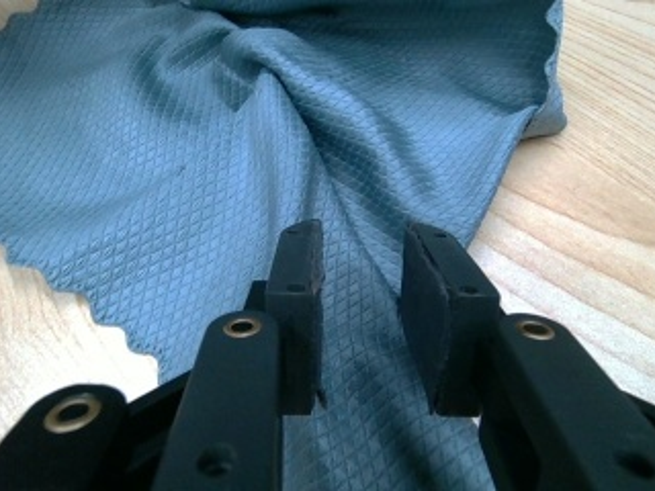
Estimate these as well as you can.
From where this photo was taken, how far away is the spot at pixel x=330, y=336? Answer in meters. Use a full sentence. From the lens, the spot at pixel x=330, y=336 is about 0.10 m away.
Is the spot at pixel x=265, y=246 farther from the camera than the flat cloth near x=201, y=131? nope
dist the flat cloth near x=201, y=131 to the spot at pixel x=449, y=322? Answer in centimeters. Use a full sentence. A string stretched from the flat cloth near x=201, y=131 to the spot at pixel x=449, y=322 would measure 10 cm.
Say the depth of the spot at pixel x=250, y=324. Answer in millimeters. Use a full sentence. The spot at pixel x=250, y=324 sits 70 mm from the camera.
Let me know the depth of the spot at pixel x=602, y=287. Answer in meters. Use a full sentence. Measured from the camera, the spot at pixel x=602, y=287 is 0.12 m away.
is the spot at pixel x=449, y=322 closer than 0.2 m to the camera yep
